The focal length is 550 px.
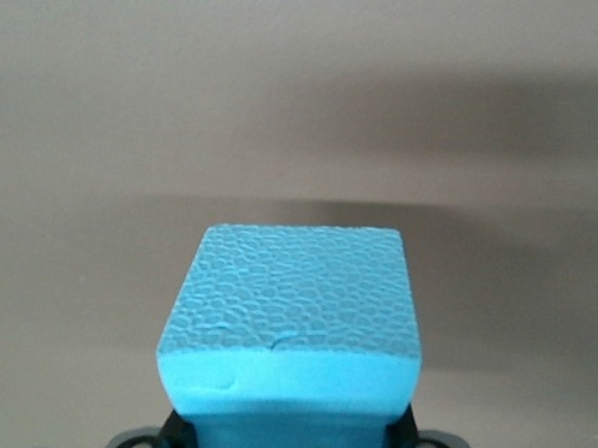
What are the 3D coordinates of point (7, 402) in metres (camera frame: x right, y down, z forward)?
(-0.160, 0.098, 0.315)

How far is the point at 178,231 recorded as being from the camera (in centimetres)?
25.3

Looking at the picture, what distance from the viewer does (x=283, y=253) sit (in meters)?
0.155

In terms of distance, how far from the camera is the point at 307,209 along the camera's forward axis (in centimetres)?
23.8

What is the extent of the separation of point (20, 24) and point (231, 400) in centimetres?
18.8

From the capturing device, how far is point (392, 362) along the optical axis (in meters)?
0.118

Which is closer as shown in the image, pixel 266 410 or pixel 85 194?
pixel 266 410

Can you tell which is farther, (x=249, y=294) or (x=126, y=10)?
(x=126, y=10)

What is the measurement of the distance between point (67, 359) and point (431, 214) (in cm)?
20.3

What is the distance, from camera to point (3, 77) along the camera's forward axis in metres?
0.239

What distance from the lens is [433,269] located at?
0.238 metres

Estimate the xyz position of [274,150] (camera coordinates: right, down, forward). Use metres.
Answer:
(-0.010, -0.031, 0.230)

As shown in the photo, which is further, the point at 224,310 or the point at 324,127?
the point at 324,127

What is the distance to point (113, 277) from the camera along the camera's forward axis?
0.270 m

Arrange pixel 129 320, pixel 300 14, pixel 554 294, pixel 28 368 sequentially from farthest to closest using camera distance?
1. pixel 28 368
2. pixel 129 320
3. pixel 554 294
4. pixel 300 14

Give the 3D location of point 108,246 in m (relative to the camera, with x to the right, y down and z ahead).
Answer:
(-0.089, 0.010, 0.264)

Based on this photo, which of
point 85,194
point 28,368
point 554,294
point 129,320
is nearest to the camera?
point 554,294

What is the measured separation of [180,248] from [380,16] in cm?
13.5

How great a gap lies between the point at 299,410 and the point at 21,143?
7.58 inches

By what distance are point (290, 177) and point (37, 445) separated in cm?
22.5

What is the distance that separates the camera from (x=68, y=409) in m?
0.309

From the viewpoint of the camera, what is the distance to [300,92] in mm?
219
